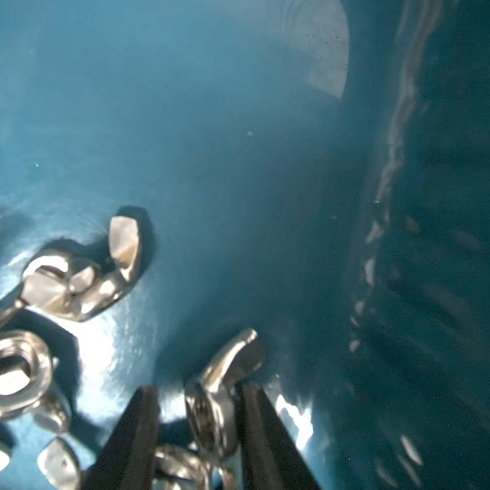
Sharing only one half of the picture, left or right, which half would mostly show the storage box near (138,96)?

left

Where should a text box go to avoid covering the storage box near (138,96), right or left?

right

